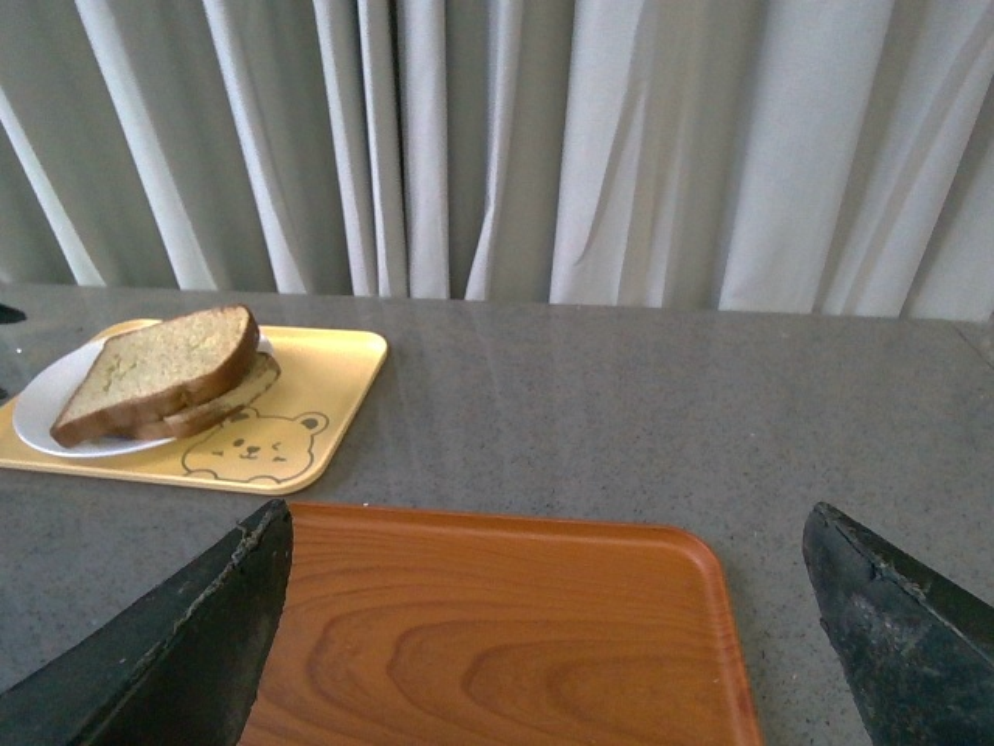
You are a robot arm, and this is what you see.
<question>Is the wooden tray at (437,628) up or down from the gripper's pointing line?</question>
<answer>Down.</answer>
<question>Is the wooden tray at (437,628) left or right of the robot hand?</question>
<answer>left</answer>
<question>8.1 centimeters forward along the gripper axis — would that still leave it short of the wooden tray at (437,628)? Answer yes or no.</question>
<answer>Yes.</answer>
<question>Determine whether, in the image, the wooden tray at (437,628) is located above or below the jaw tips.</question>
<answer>Below.</answer>
